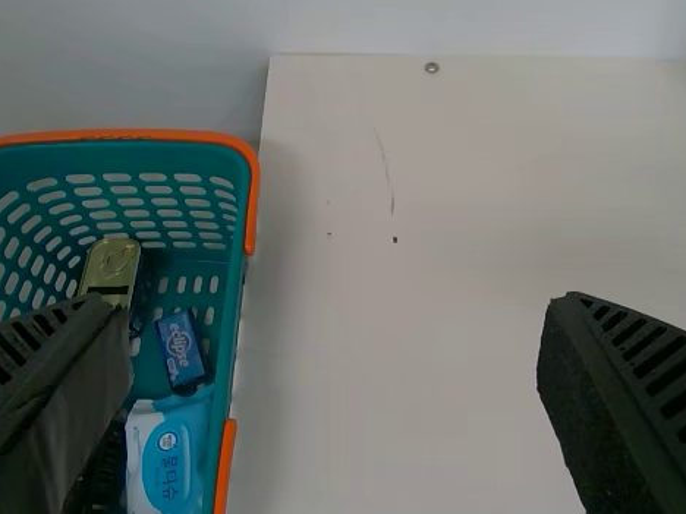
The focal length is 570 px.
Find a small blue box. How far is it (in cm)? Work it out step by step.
Pixel: (176, 334)
Edge pixels: (172, 316), (192, 392)
Span in pixels = sqrt((192 - 172)**2 + (392 - 316)**2) = 79 px
True span ~ 8.2 cm
Distance from the camera = focal length * true span / span in pixels = 570 * 8.2 / 79 = 59.2 cm
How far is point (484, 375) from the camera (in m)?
0.448
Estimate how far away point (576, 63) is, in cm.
59.5
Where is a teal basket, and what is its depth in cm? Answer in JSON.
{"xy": [8, 227], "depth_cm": 51.8}
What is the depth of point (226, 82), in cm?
62.4
